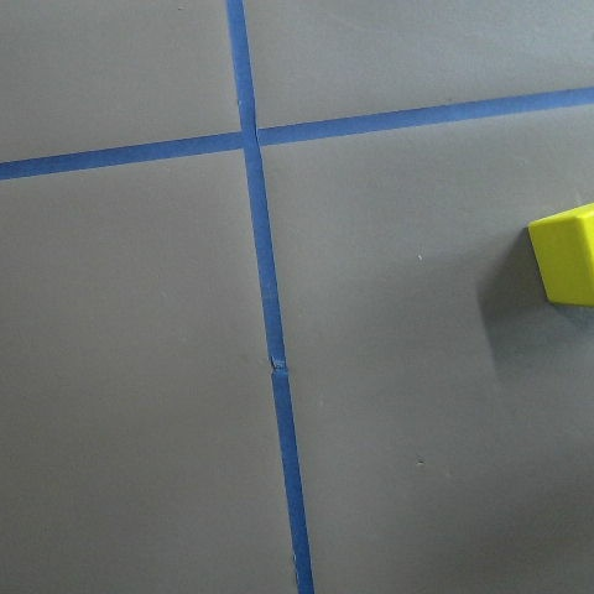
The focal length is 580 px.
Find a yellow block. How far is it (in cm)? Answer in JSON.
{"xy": [573, 240], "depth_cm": 29.5}
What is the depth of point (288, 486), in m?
0.341
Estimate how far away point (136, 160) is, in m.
0.333
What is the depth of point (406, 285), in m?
0.337
